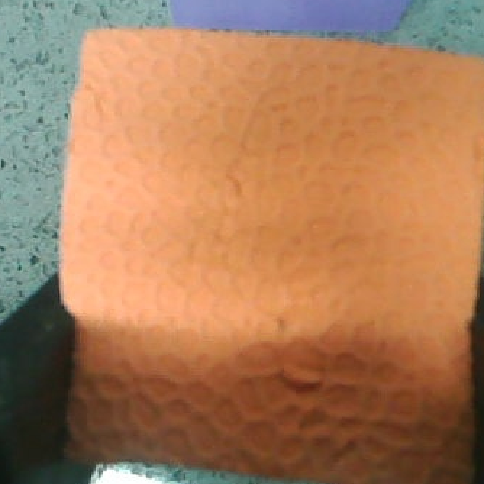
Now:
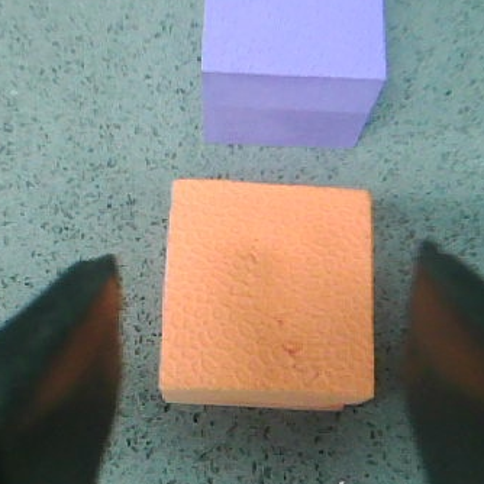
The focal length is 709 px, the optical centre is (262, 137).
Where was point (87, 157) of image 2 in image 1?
[7, 50]
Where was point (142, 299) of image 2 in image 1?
hidden
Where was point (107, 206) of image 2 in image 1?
[38, 121]
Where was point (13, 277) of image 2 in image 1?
out of view
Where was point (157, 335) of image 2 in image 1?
hidden
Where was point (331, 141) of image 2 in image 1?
[359, 22]
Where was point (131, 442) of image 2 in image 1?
hidden
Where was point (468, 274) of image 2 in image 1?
on the gripper
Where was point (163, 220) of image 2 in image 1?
hidden
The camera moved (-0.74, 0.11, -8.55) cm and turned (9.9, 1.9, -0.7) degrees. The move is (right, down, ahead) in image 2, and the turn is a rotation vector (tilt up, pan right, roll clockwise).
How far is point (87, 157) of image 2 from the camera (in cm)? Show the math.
Same point in image 1: (7, 50)
Lens distortion: small
With the camera's turn undone = (7, 50) rotated by (-9.9, -1.9, 0.7) degrees = (-18, 169)
Shift in x = -18 - 87 = -105 px
Pixels from centre = -18 - 262 = -280 px
Depth = (focal length × move right - pixels from centre × move ahead) / shift = (709 × (-0.74) - (-280) × (-8.55)) / (-105) = (-524.66 - 2394) / (-105) = -2918.66 / (-105) = 27.8 cm
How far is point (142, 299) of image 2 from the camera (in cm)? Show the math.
Same point in image 1: hidden, so can't triangulate
Depth ≈ 26.0 cm
